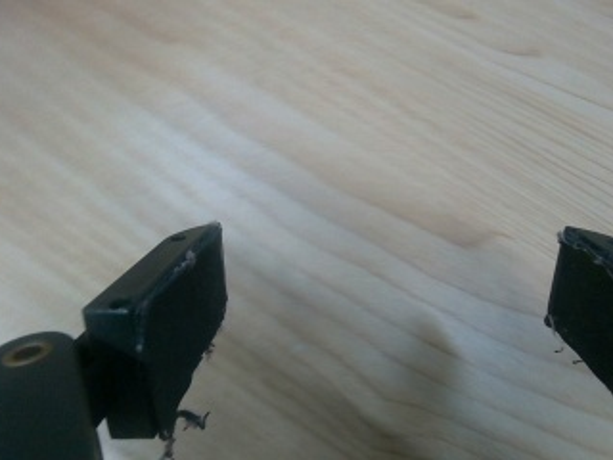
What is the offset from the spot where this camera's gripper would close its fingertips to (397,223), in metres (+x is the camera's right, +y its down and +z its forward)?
(0.010, -0.009, 0.023)

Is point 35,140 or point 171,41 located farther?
point 171,41

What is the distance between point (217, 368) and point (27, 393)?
59 millimetres

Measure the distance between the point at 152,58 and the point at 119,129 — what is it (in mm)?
32

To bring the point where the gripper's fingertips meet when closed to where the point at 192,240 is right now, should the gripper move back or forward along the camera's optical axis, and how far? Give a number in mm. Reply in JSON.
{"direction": "back", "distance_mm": 24}

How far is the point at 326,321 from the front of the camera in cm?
11.8

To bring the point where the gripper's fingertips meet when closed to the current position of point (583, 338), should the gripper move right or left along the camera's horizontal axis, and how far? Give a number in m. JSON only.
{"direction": "right", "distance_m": 0.037}

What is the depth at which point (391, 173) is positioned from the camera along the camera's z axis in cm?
14.2

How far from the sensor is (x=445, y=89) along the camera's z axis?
0.16 m

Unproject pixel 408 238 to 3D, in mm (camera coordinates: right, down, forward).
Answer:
(33, 3, 132)

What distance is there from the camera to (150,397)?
0.07 m

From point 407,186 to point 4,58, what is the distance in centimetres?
13.8

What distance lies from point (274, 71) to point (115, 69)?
0.05 m

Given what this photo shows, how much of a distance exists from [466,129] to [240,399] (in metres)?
0.12

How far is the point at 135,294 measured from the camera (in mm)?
67

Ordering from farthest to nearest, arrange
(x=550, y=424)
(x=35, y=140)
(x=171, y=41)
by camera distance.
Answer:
(x=171, y=41) > (x=35, y=140) > (x=550, y=424)

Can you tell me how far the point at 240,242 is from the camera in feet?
0.41

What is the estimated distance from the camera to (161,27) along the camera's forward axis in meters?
0.16

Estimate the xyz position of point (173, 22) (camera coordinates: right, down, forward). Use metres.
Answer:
(-0.049, -0.077, 0.159)

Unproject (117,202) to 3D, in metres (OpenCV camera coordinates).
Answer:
(-0.055, -0.008, 0.127)

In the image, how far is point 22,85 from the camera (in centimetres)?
14.1

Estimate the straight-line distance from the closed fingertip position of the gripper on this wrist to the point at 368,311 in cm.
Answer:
2.0

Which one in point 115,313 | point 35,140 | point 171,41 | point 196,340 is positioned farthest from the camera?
point 171,41

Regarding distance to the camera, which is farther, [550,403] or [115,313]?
[550,403]

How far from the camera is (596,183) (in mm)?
150

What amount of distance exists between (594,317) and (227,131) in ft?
0.38

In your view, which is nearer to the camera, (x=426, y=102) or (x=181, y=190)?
(x=181, y=190)
